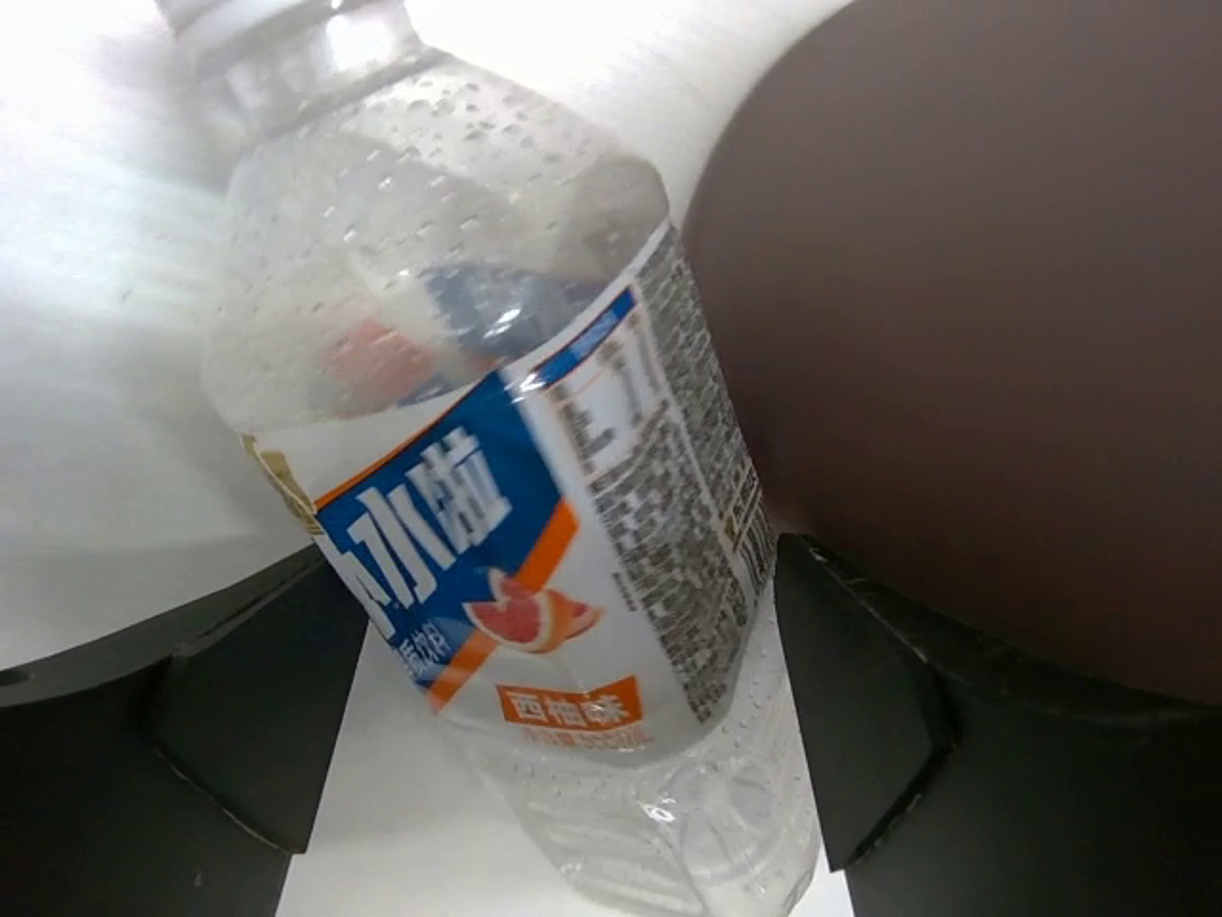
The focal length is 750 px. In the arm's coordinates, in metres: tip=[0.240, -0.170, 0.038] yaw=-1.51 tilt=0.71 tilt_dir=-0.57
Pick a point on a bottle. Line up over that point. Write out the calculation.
Bottle: at (537, 602)
Where the gripper would land: (569, 550)
Offset right in the picture ≈ -0.022 m
Offset up in the picture ≈ 0.013 m (measured in the arm's xy plane; from this camera angle, the point appears below the landing spot)
Picture right, in the arm's axes = (cos(yaw), sin(yaw)) = (cos(-1.51), sin(-1.51)) = (0.061, -0.998)
Picture up, in the arm's axes = (-sin(yaw), cos(yaw)) = (0.998, 0.061)
Move = offset right × picture right + offset up × picture up = -0.022 × (0.061, -0.998) + 0.013 × (0.998, 0.061) = (0.012, 0.023) m
Target = tip + move = (0.240, -0.170) + (0.012, 0.023) = (0.252, -0.147) m
Distance to move = √(0.012² + 0.023²) = 0.026 m
Already lined up (within 0.02 m)? 0.026 ≥ 0.02, so no
